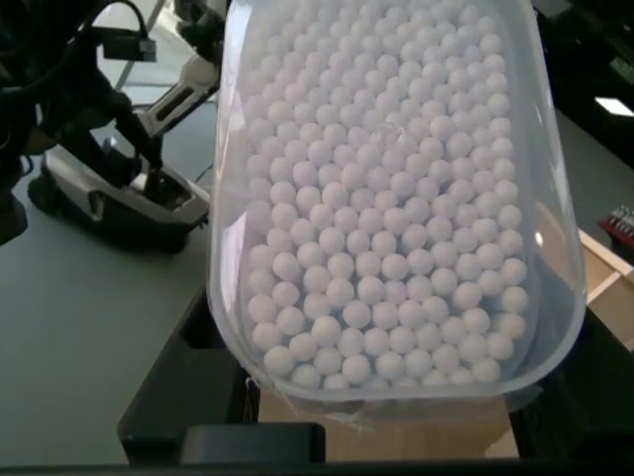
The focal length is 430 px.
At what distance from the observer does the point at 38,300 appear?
1.43 meters

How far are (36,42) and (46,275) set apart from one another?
1271 millimetres

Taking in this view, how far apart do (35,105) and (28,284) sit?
1.18 m

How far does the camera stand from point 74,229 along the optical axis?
70.03 inches

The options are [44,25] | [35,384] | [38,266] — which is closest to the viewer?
[44,25]

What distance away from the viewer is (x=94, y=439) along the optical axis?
120.8cm

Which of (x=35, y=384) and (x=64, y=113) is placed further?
(x=35, y=384)

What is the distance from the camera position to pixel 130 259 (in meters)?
1.85

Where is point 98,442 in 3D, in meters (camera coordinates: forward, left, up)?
(1.206, 0.600, -0.562)

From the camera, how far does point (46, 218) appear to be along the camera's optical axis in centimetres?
172.9

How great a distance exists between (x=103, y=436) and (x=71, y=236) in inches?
33.42

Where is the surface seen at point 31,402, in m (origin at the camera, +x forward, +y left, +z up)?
(1.183, 0.767, -0.442)

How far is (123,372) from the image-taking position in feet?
4.67

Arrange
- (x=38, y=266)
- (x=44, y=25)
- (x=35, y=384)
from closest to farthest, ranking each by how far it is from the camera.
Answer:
1. (x=44, y=25)
2. (x=35, y=384)
3. (x=38, y=266)

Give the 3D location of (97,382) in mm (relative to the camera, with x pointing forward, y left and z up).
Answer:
(1343, 671, -443)

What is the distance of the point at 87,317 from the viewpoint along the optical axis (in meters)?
1.50

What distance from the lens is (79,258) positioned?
168.2 centimetres

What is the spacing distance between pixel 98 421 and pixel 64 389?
0.14 m

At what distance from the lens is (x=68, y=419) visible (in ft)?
3.95

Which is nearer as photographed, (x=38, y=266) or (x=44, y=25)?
(x=44, y=25)

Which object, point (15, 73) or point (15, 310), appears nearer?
point (15, 73)

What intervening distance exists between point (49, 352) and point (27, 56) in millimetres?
1114

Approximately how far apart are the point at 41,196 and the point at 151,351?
2.532 feet
